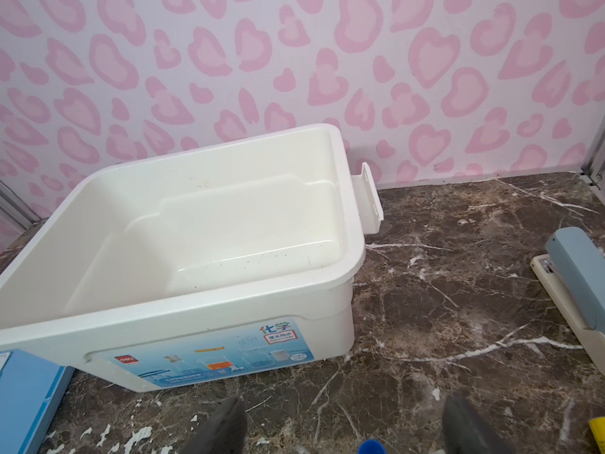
If this photo were flipped top-to-bottom, on which side would the stapler near column 602, row 300 appear, left or right?
right
If the gripper and the stapler near column 602, row 300 were listed in the camera's left-to-right order, would the stapler near column 602, row 300 come first?
no
